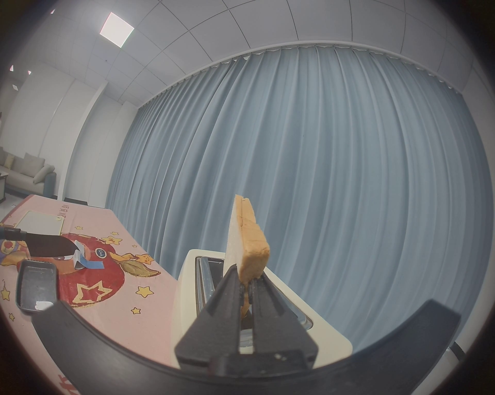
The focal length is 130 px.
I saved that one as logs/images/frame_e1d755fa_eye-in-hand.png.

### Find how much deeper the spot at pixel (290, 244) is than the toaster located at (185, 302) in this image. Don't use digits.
Twenty-three inches.

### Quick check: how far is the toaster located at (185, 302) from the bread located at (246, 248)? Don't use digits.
Three inches.

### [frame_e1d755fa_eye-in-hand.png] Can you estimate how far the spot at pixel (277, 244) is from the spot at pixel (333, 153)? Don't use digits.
Twenty-four inches.

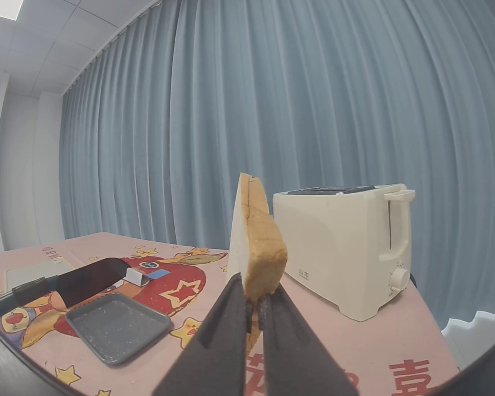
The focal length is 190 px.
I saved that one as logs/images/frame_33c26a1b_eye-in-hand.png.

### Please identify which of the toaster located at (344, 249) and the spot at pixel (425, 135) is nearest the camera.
The toaster located at (344, 249).

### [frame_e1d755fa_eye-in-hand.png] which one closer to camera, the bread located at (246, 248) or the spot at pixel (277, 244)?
The bread located at (246, 248).

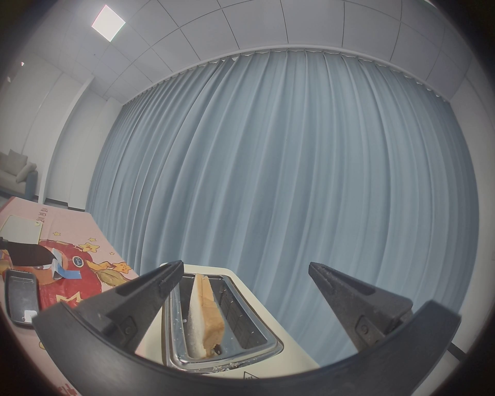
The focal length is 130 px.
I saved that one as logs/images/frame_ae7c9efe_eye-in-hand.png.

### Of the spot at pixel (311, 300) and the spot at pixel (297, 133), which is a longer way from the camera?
The spot at pixel (297, 133).

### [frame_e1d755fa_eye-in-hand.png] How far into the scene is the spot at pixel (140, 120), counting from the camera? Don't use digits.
Eighty-six inches.

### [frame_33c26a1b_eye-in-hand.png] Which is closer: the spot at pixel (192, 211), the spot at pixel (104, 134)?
The spot at pixel (192, 211).

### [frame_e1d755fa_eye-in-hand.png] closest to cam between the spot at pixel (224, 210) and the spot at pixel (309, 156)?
The spot at pixel (309, 156).

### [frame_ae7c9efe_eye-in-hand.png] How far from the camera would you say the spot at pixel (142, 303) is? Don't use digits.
Two inches.

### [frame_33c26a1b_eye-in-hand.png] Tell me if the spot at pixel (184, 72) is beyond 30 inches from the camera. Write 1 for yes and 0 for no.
1

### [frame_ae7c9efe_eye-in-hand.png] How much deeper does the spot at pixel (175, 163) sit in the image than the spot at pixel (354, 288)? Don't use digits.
Thirty-seven inches.

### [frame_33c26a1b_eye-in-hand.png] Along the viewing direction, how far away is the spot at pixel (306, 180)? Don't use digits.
Thirty-five inches.

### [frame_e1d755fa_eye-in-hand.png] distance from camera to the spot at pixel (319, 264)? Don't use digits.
Twenty-four inches.

